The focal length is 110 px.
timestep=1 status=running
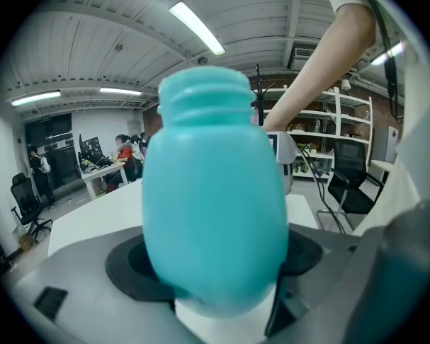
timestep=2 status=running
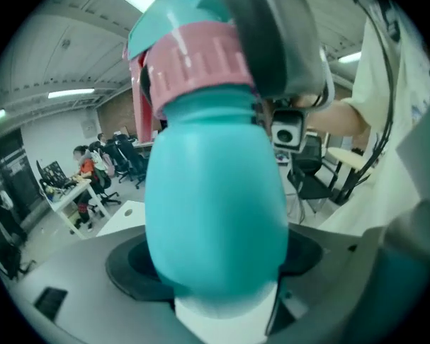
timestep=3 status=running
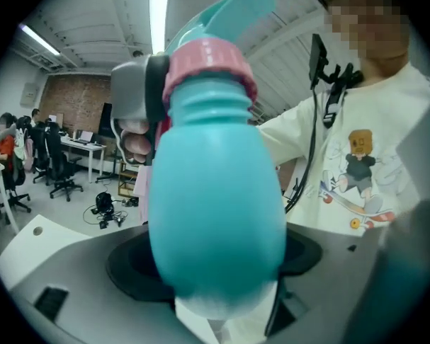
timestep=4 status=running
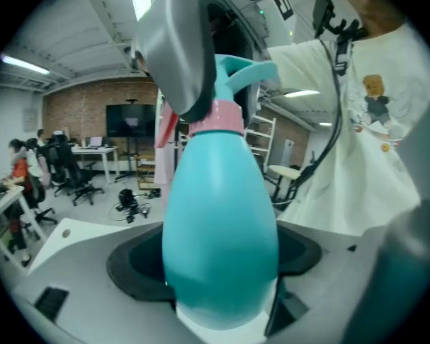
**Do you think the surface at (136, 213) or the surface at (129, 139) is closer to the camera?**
The surface at (136, 213).

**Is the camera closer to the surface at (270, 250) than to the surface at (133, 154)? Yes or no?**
Yes.

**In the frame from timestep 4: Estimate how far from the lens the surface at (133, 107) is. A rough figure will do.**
Approximately 178 cm.

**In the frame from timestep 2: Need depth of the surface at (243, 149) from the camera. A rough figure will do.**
Approximately 5 cm.

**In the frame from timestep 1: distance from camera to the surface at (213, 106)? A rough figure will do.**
Approximately 5 cm.

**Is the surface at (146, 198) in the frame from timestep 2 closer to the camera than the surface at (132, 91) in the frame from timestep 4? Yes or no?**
Yes.

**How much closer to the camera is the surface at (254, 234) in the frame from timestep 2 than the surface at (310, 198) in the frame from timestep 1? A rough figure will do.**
137 cm.

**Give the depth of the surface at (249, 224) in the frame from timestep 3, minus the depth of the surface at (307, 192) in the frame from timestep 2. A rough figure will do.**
-91 cm.

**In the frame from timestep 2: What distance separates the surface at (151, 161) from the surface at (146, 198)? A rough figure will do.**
Approximately 2 cm.

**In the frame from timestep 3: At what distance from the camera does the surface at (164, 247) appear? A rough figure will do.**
Approximately 5 cm.

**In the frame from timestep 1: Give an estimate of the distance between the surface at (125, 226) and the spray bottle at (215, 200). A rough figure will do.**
Approximately 34 cm.

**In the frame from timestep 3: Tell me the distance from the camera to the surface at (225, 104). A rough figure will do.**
Approximately 5 cm.

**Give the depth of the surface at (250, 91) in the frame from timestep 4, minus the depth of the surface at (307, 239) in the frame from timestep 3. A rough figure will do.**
2 cm.

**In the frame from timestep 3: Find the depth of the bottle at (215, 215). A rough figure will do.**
Approximately 5 cm.

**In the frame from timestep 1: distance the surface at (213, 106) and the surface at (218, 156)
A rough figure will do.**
Approximately 3 cm.

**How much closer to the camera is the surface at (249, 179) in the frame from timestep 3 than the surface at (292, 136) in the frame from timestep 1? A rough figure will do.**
197 cm.

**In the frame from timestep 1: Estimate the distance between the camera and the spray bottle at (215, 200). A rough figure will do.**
Approximately 5 cm.

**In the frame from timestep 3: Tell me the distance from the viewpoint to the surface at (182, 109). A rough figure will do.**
Approximately 6 cm.

